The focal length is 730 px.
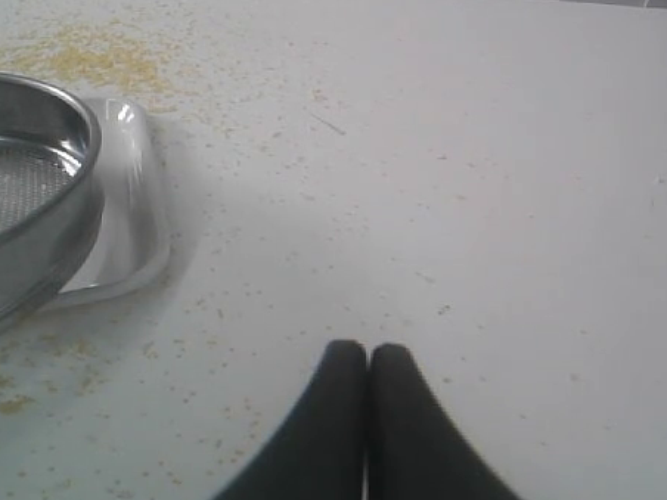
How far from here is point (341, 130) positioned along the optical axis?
0.485m

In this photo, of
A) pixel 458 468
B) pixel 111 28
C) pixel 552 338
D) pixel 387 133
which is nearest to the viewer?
pixel 458 468

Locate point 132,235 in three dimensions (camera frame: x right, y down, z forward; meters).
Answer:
(-0.108, -0.008, 0.397)

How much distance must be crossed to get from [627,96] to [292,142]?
9.95 inches

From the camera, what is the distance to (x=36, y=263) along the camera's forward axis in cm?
32.6

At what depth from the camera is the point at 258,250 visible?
392 millimetres

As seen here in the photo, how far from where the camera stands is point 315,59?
0.562 meters

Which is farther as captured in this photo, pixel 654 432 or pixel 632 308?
pixel 632 308

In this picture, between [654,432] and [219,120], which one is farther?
[219,120]

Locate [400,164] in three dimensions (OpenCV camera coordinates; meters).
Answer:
(0.042, -0.054, 0.454)

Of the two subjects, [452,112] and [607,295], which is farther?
[452,112]

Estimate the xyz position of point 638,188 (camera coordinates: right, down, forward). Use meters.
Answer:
(0.187, -0.038, 0.438)

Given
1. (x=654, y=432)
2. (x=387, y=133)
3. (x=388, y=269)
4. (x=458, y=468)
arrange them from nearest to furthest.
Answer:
(x=458, y=468) < (x=654, y=432) < (x=388, y=269) < (x=387, y=133)

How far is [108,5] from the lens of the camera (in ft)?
2.077

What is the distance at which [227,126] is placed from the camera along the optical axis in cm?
48.6

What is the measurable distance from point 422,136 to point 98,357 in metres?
0.250

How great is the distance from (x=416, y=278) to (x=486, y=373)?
6.7cm

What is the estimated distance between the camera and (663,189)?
1.433 feet

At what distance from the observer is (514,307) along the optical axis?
36.1 cm

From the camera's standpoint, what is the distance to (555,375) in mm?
329

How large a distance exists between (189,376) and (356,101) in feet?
0.846

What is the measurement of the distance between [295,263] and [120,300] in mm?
88

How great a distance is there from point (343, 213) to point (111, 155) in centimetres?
15.0
